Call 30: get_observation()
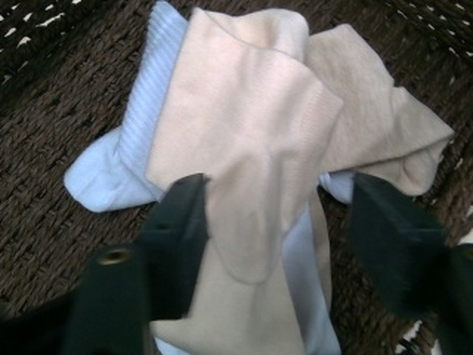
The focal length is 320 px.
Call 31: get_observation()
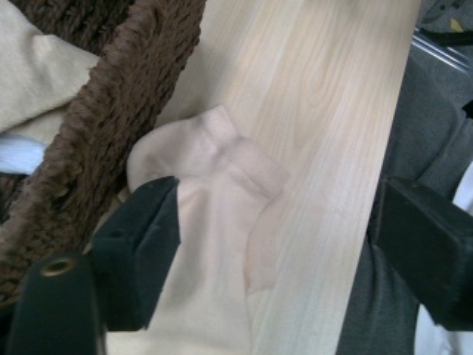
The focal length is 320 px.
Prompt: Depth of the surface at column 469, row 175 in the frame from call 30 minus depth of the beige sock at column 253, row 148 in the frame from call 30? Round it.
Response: 3 centimetres

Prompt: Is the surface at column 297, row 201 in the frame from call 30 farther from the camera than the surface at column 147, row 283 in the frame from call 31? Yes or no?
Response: yes

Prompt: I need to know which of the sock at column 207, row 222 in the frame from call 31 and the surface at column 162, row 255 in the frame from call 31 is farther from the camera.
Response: the sock at column 207, row 222 in the frame from call 31

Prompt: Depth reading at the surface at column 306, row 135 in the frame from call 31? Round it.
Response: 24 centimetres

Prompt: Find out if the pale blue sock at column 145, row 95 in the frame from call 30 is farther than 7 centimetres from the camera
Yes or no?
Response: yes

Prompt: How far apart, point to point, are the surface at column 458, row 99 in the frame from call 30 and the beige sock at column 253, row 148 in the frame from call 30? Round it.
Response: 17 centimetres

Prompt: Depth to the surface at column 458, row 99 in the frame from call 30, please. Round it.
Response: 21 centimetres

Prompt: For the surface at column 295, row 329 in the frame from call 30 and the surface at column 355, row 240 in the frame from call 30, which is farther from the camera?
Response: the surface at column 295, row 329 in the frame from call 30

